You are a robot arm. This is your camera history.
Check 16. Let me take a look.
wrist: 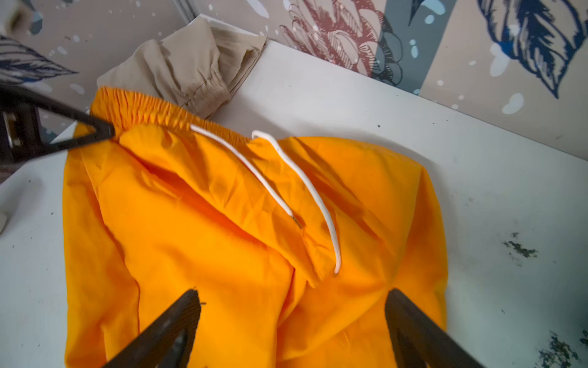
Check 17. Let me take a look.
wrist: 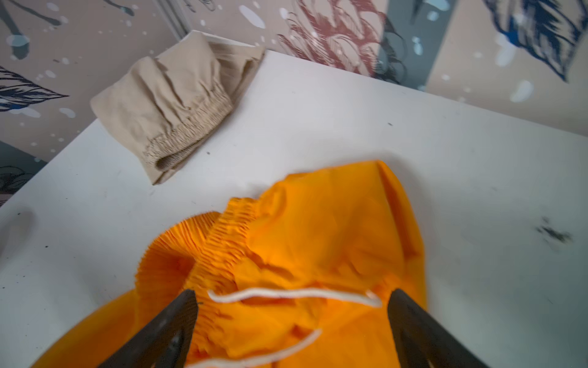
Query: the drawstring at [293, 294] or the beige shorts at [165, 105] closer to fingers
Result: The drawstring
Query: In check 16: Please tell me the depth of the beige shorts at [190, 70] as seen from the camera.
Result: 14.2 in
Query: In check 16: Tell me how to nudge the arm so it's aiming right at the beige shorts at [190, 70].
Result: Left by 6.9 in / up by 3.4 in
